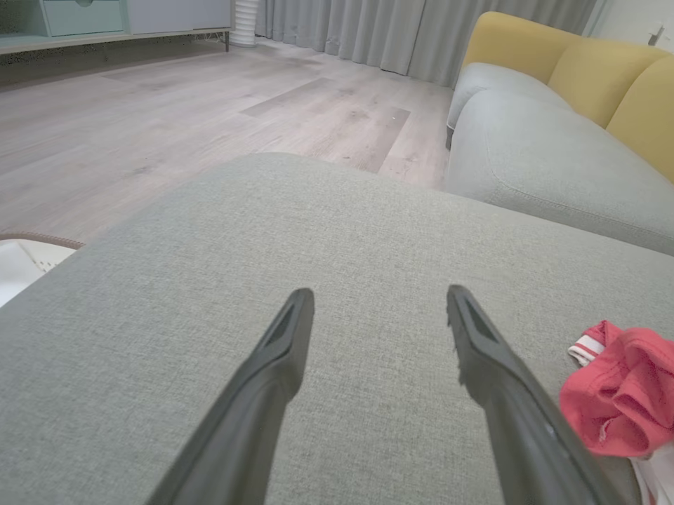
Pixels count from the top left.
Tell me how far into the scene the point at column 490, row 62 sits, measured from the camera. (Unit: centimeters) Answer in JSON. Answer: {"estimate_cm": 250.0}
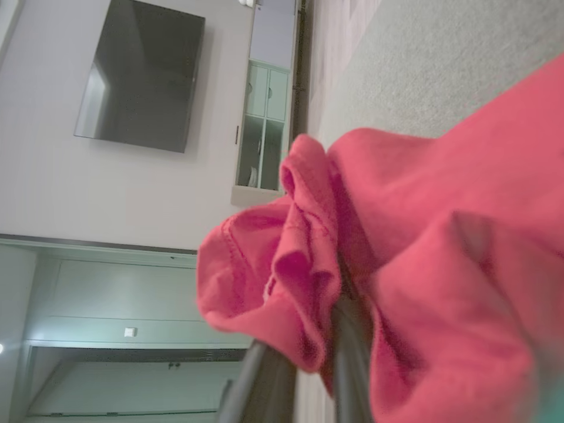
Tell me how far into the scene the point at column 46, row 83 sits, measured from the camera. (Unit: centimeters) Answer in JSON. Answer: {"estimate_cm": 225.4}
